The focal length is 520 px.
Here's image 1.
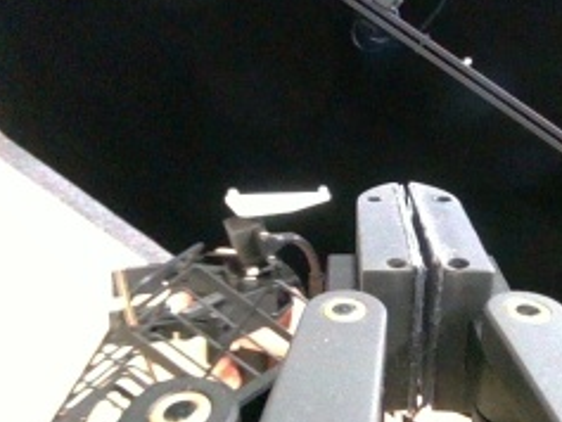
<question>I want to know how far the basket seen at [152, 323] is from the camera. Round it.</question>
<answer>35 centimeters.</answer>
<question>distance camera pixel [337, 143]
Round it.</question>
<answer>128 centimeters.</answer>
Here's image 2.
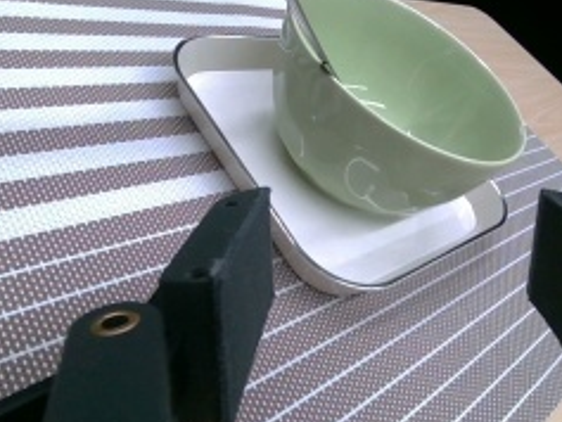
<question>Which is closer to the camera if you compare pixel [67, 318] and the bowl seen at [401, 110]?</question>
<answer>Pixel [67, 318].</answer>
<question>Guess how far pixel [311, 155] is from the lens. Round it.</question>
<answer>21 centimeters.</answer>
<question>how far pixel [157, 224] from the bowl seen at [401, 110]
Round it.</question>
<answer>15 centimeters.</answer>
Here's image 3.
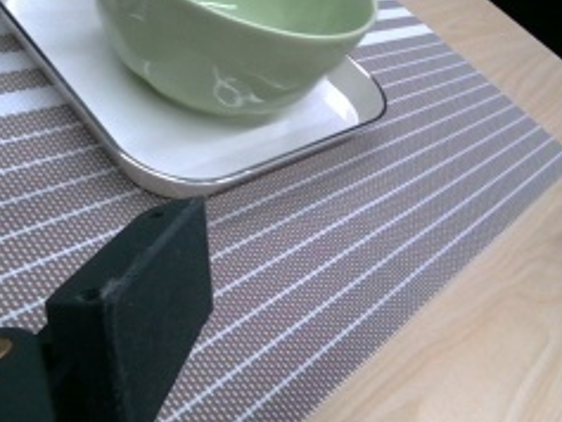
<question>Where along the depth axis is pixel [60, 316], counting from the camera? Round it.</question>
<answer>7 centimeters.</answer>
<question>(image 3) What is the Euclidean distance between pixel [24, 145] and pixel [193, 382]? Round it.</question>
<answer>11 centimeters.</answer>
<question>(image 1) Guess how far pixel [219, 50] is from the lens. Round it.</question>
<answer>130 centimeters.</answer>
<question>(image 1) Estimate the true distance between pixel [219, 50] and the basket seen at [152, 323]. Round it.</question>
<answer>107 centimeters.</answer>
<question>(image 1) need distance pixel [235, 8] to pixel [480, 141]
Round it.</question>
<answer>67 centimeters.</answer>
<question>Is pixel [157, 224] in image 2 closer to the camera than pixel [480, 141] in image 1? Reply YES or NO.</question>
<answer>YES.</answer>
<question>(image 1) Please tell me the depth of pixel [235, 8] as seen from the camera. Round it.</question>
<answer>126 centimeters.</answer>
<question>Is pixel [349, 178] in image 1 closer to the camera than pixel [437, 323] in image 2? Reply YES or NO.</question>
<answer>NO.</answer>
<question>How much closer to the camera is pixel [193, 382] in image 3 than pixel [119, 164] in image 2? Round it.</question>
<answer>5 centimeters.</answer>
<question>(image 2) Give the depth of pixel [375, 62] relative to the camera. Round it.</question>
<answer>28 centimeters.</answer>
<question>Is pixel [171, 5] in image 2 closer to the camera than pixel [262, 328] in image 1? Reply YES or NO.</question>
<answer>YES.</answer>
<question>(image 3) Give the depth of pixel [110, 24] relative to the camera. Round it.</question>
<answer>21 centimeters.</answer>
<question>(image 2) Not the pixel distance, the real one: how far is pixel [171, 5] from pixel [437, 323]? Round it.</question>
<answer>22 centimeters.</answer>
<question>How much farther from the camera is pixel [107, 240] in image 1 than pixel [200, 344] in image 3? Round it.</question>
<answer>36 centimeters.</answer>
